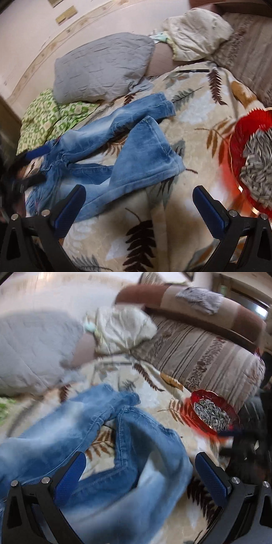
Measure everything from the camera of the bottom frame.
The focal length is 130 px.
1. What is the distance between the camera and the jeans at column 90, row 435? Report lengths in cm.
23.1 centimetres.
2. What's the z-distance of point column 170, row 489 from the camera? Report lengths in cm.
15.0 centimetres.
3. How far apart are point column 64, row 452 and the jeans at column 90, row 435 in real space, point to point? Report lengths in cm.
6.0 centimetres.
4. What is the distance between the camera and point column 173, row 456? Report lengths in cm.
18.3 centimetres.
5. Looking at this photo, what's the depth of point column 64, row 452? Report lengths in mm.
193 millimetres.
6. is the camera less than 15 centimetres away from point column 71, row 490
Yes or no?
Yes.
